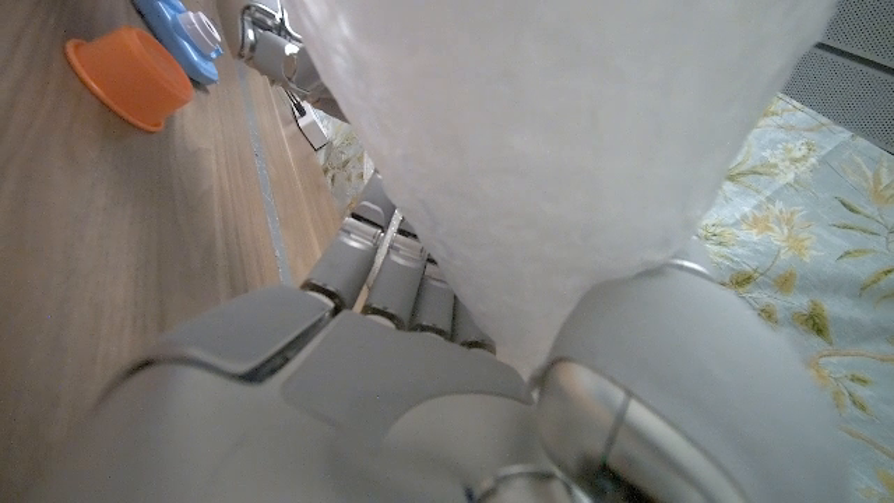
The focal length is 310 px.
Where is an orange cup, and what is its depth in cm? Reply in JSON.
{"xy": [129, 70], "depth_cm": 20.7}
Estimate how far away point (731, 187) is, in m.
0.530
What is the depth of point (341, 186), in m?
0.742
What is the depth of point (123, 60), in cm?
20.5
